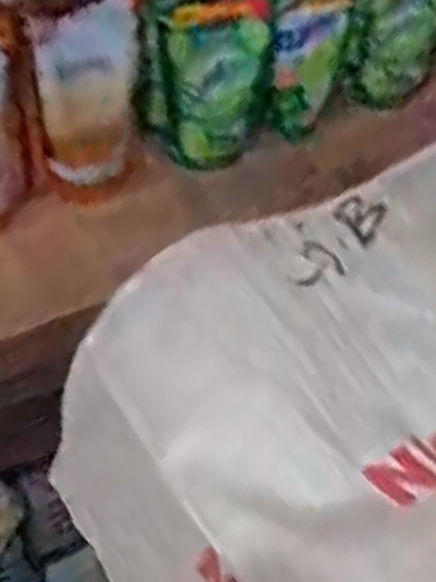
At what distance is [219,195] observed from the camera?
945 millimetres

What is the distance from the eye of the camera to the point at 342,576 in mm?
498

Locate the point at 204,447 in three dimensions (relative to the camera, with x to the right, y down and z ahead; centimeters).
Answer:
(-0.8, 10.0, 57.3)

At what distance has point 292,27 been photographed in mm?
891

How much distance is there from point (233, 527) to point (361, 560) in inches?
3.22

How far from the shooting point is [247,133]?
922 mm

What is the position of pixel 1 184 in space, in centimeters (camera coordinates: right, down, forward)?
(-19.7, -9.4, 83.8)

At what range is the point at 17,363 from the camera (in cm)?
78.0

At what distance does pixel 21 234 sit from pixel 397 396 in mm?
424

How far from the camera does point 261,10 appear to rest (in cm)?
87.7

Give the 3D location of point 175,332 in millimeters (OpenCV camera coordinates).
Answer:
(-28, 28, 592)

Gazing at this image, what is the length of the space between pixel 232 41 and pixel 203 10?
0.120 feet

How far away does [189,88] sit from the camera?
853 millimetres

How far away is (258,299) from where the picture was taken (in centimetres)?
58.7

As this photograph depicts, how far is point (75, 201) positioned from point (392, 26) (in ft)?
1.125

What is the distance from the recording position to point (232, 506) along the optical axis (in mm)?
546
